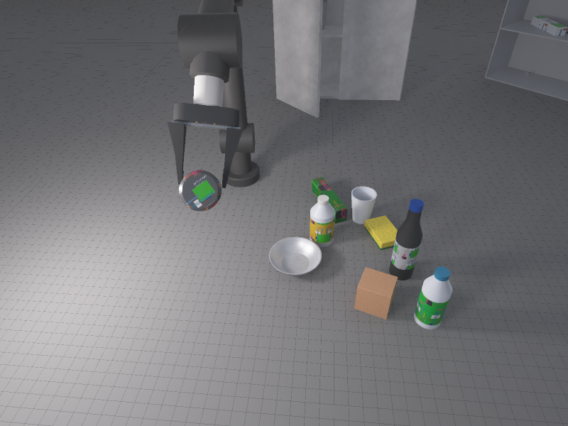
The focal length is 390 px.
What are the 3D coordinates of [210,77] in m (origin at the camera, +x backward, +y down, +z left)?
(-0.744, -0.256, 0.139)

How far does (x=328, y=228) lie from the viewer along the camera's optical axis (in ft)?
3.551

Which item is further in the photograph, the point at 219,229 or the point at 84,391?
the point at 219,229

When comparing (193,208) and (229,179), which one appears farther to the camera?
(229,179)

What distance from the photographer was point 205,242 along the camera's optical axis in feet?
3.770

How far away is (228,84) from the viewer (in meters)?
1.159

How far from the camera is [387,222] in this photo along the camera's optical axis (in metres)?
1.154

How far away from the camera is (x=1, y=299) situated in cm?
100.5

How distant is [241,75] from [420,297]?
0.789 meters

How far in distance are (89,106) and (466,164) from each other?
1.721 meters

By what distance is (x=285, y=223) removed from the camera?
120.6 centimetres

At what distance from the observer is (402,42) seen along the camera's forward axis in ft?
5.615

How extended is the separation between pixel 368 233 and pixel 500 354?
0.450 m

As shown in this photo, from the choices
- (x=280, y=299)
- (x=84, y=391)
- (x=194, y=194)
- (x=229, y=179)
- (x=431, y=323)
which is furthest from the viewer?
(x=229, y=179)

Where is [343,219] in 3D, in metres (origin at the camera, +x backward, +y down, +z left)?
(-1.197, 0.018, -0.180)

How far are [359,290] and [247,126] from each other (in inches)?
25.65

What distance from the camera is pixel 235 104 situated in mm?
1197
